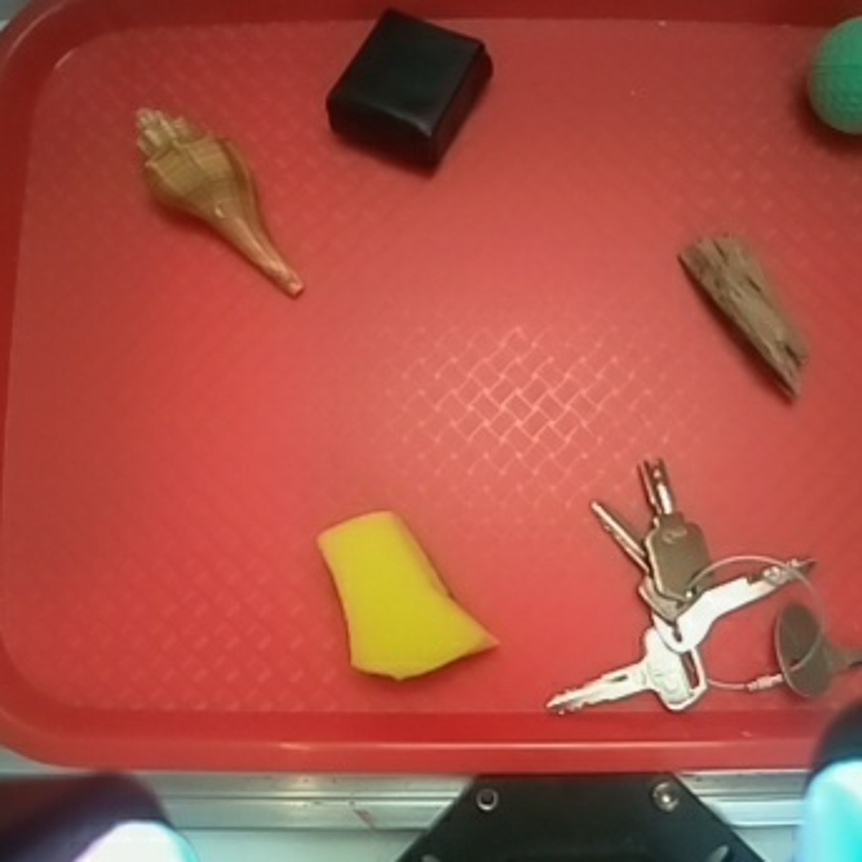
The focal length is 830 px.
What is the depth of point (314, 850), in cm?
28.5
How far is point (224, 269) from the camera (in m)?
0.301
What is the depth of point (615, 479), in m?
0.294
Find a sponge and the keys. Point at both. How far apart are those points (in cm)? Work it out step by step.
Sponge: pixel (397, 595), depth ≈ 25.9 cm
Keys: pixel (715, 632), depth ≈ 28.7 cm
Offset across the image ≈ 10.8 cm
Depth offset = 28.7 - 25.9 = 2.8 cm
Total distance = sqrt(offset across the image^2 + depth offset^2) = sqrt(10.8^2 + 2.8^2) = 11.2 cm
